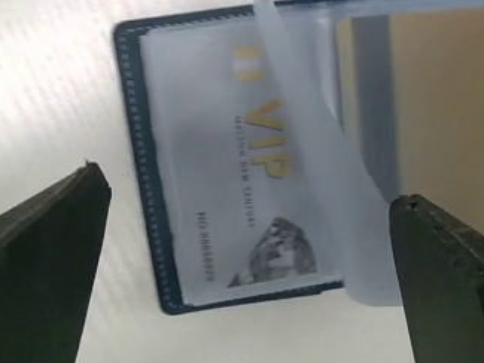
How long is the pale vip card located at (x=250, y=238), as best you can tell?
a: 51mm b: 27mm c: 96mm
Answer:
c: 96mm
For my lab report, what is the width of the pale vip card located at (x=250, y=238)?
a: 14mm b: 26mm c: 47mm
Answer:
c: 47mm
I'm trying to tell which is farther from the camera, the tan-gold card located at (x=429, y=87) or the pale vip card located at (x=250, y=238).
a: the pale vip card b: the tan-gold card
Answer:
a: the pale vip card
